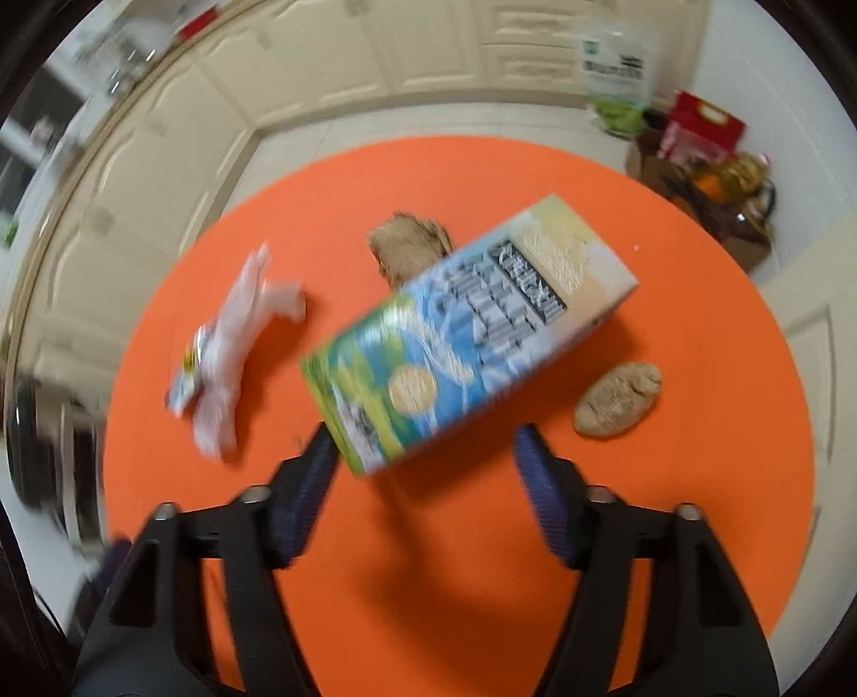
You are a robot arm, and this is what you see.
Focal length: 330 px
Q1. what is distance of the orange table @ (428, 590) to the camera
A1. The orange table @ (428, 590) sits about 11.1 centimetres away.

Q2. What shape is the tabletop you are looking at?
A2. The tabletop is round.

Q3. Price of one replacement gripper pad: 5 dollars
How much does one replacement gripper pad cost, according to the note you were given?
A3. One replacement gripper pad costs 5 dollars.

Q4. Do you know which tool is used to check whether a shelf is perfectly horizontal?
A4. A spirit level

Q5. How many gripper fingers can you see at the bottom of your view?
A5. Two fingers

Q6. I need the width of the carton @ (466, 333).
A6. About 4.5 centimetres across.

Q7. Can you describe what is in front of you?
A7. I see an orange table in a kitchen, with a colorful printed box, some brown lumpy objects and a crumpled whitish plastic wrapper on it. Cream cabinets line the room behind it, and some bags and bottles sit on the floor in the corner.

